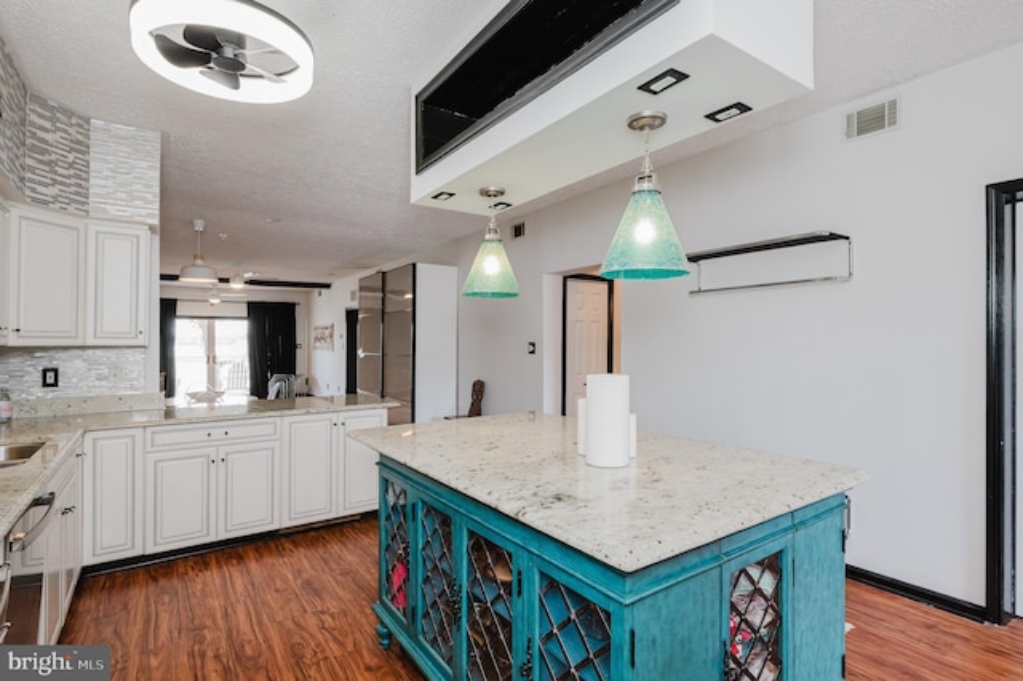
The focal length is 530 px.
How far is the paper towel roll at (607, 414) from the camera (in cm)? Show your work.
Edges: (607, 373), (607, 468)
True size ~ 30.9 cm
Apparent size = 468 - 373 = 95 px
Depth = focal length * true size / apparent size = 530 * 30.9 / 95 = 172.4 cm
